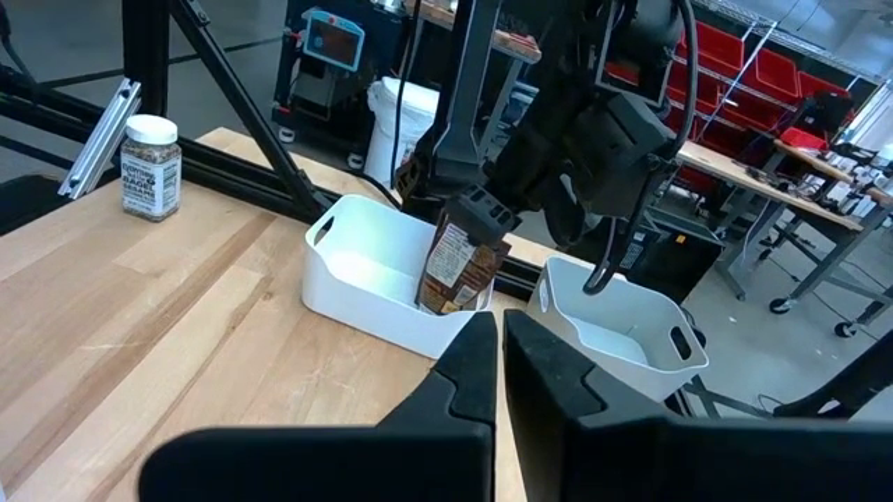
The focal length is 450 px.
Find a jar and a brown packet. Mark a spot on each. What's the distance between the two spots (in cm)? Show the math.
Jar: pixel (149, 148), depth: about 45.4 cm
Brown packet: pixel (463, 264), depth: about 44.5 cm
Difference in the image plane: about 33.9 cm
Depth difference = 45.4 - 44.5 = 0.9 cm
Total distance = sqrt(difference in the image plane^2 + depth difference^2) = sqrt(33.9^2 + 0.9^2) = 33.9 cm
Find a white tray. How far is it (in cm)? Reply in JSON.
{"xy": [367, 241], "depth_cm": 57.3}
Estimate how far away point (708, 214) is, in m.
4.367
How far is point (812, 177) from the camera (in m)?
3.346
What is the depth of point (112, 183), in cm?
52.9
